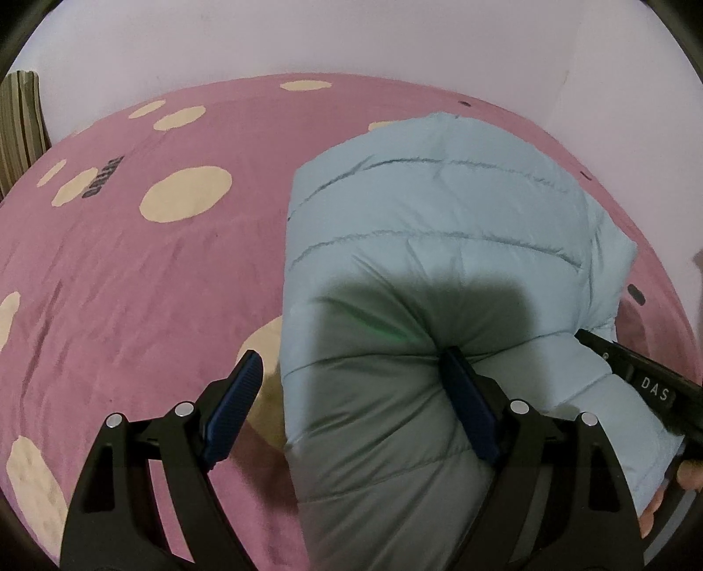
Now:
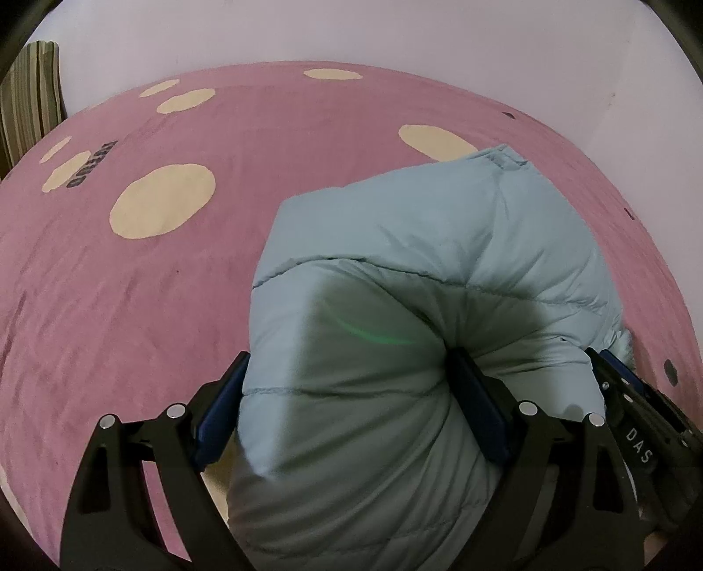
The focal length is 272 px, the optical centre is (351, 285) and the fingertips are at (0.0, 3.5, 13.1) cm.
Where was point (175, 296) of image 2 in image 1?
[217, 248]
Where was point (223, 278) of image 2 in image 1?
[255, 232]
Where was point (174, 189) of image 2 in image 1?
[195, 184]
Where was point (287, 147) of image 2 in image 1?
[281, 147]
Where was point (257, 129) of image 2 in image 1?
[253, 133]
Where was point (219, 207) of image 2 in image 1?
[239, 190]
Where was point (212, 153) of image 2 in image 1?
[219, 153]
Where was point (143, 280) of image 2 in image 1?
[186, 244]
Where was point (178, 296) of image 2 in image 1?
[219, 248]
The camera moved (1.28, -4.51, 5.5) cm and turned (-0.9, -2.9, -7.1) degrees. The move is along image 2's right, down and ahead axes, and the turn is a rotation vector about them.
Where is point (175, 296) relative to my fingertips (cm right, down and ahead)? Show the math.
In image 1: (217, 248)
Lens distortion: too large to triangulate
Depth by eye ≈ 12.3 cm
Right of the camera ≈ -9.4 cm
Down from the camera ≈ 0.6 cm
Offset = (right, down, depth) − fingertips = (-9.4, 0.6, 12.3) − (0.0, 3.5, 13.1) = (-9.4, -2.9, -0.8) cm
Between the fingers? no
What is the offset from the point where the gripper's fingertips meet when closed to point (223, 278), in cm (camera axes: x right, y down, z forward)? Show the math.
In image 1: (255, 232)
Lens distortion: too large to triangulate
Depth by eye ≈ 13.3 cm
Right of the camera ≈ -6.8 cm
Down from the camera ≈ -0.4 cm
Offset = (right, down, depth) − fingertips = (-6.8, -0.4, 13.3) − (0.0, 3.5, 13.1) = (-6.8, -3.9, 0.2) cm
Between the fingers? no
